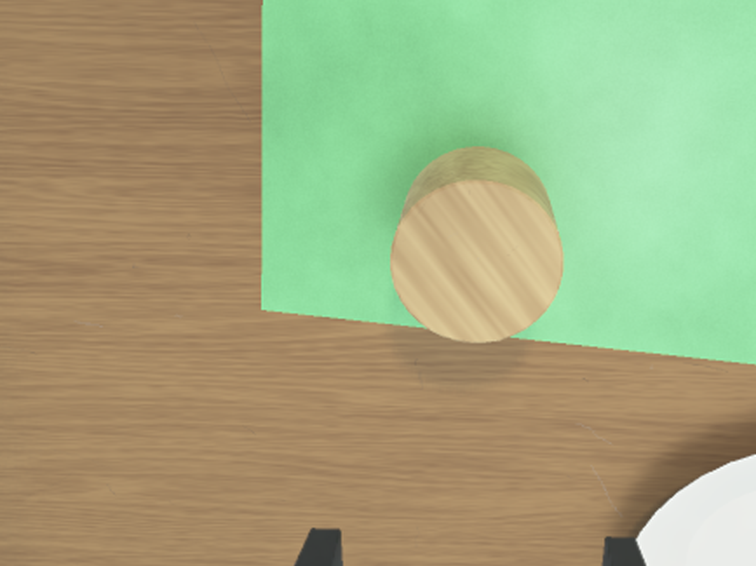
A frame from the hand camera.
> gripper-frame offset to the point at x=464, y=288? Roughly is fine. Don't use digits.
zero inches left / zero inches up / four inches forward
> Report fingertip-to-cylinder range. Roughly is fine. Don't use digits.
five inches
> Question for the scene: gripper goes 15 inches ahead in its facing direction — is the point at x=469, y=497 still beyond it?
no
